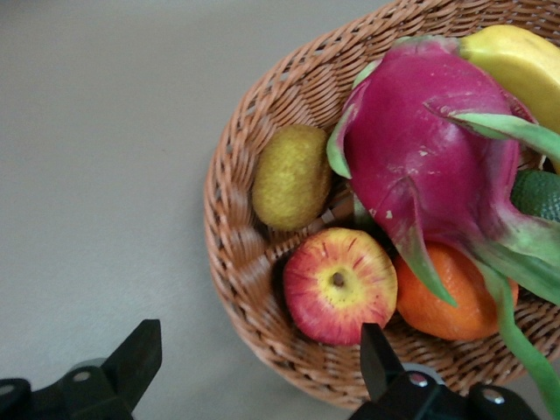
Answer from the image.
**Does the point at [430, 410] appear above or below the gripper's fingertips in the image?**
Below

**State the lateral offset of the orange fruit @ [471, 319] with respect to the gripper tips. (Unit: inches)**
4.6 in right

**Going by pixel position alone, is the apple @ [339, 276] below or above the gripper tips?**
Above

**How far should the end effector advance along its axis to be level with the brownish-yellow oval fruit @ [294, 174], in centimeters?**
~4.3 cm

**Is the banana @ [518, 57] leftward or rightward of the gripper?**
Right

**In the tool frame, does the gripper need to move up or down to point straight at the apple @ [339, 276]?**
Up

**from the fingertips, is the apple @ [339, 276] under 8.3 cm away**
Yes

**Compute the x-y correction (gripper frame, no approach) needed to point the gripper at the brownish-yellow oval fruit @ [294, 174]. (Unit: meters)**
0.017 m right and 0.082 m up

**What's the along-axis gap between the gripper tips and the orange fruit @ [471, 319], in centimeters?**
~2.8 cm

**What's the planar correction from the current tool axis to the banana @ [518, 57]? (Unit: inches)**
6.5 in right and 6.3 in up

